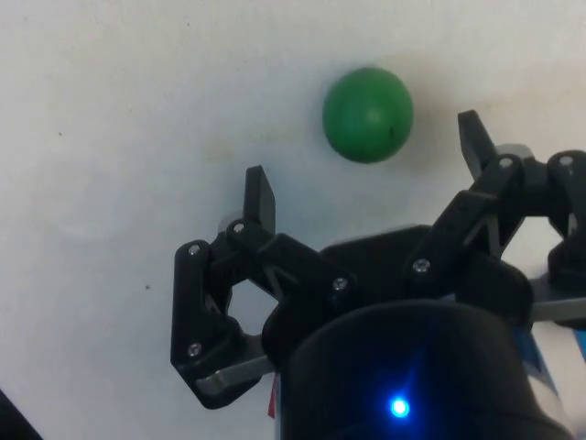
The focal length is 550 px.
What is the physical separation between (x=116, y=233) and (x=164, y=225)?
3.3 cm

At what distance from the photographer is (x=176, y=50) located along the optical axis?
28.0 cm

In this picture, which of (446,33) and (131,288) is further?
(131,288)

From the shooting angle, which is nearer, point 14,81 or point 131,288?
point 14,81

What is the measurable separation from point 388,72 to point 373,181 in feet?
0.23

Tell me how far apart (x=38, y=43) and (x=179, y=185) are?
0.10 meters

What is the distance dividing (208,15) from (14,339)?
29.0 centimetres

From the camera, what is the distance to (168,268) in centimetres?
36.2

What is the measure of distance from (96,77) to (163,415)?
27.9 centimetres

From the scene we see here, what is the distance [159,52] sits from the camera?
281 millimetres

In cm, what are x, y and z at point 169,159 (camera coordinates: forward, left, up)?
(31.5, 7.1, 4.0)

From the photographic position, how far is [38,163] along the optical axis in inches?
12.85

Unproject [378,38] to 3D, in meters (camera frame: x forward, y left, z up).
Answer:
(0.266, -0.040, 0.091)

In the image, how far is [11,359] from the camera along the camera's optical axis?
0.43 m

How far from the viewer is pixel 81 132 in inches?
12.27

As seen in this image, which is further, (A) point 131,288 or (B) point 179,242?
(A) point 131,288

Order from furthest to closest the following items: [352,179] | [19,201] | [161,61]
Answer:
[19,201]
[352,179]
[161,61]

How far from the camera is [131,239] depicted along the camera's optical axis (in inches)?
13.84

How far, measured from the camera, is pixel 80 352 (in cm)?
41.8

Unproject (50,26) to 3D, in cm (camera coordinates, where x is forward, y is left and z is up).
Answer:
(28.0, 12.1, 10.1)

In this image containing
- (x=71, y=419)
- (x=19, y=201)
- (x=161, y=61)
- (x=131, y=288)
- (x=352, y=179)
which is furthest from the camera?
(x=71, y=419)

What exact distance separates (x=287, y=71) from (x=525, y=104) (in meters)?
0.12

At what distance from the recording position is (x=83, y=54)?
28.6cm
